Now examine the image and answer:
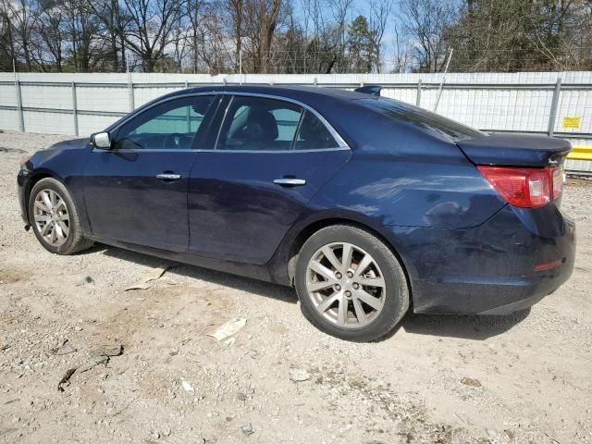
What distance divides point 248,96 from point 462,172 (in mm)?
1694

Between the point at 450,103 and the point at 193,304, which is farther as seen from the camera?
the point at 450,103

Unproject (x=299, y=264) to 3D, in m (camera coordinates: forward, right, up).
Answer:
(3.38, 0.02, -0.28)

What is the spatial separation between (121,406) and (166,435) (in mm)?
345

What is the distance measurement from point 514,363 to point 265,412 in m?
1.55

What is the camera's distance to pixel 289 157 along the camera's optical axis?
338 cm

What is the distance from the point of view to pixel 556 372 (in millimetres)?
2990

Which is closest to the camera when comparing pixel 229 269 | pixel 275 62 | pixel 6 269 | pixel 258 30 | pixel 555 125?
pixel 229 269

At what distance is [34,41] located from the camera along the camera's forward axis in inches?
1505

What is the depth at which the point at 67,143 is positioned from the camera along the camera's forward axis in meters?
4.77

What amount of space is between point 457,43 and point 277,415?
68.3 ft

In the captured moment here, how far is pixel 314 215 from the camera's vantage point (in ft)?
10.5

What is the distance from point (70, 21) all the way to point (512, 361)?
137 ft

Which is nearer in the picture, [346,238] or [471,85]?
[346,238]

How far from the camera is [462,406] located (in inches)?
105

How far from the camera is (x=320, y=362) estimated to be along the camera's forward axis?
10.1ft

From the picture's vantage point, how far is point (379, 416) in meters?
2.55

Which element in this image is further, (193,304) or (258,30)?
(258,30)

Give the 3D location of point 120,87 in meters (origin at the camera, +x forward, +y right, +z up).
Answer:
(18.30, -6.26, 4.81)

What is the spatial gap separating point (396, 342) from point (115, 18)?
4138 centimetres

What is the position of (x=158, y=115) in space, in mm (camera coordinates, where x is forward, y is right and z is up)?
(4188, -1123, 873)

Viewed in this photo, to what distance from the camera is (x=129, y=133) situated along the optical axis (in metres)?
4.27

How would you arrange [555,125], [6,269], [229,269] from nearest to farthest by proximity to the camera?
[229,269]
[6,269]
[555,125]
